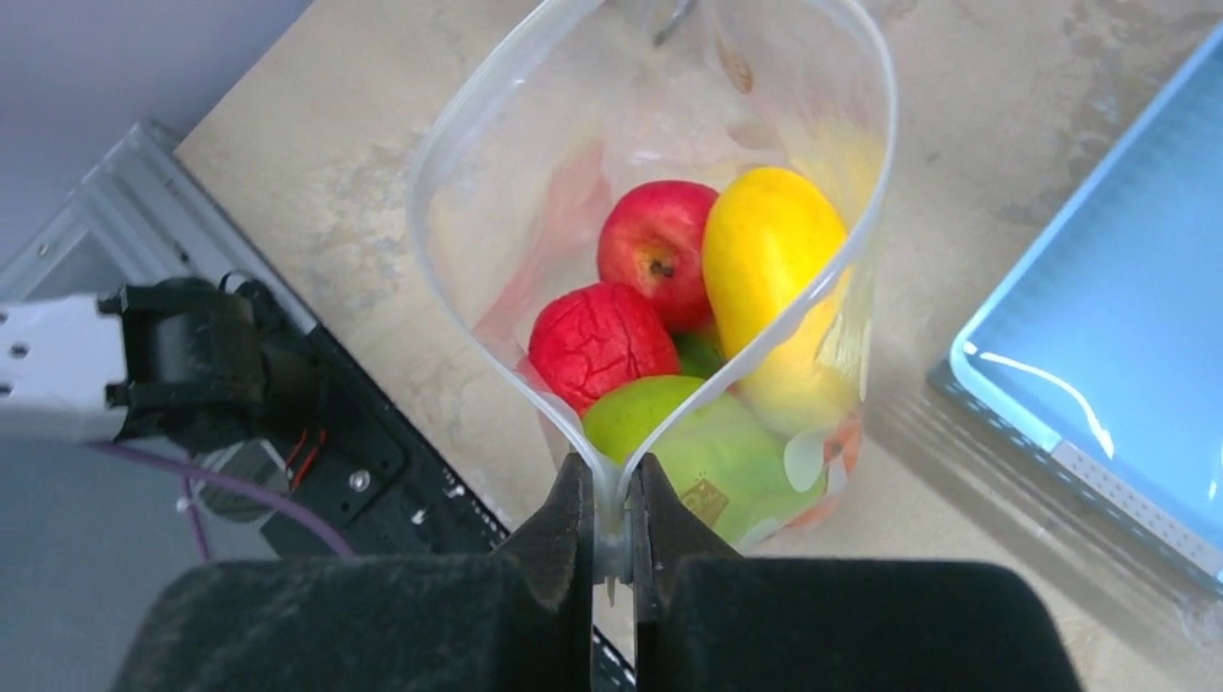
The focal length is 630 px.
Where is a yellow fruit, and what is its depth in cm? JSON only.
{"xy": [775, 229], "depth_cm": 22.3}
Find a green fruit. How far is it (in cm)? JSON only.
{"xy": [727, 472], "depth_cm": 18.4}
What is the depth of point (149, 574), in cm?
45.2
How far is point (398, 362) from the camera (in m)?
0.453
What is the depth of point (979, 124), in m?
0.405
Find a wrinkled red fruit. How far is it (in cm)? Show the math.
Location: (600, 345)
Opposite edges: (536, 371), (659, 318)
Apparent size = sqrt((659 - 536)^2 + (371 - 318)^2) = 134 px
Physical size: about 5.4 cm
Depth = focal length * physical size / apparent size = 630 * 5.4 / 134 = 25.4 cm
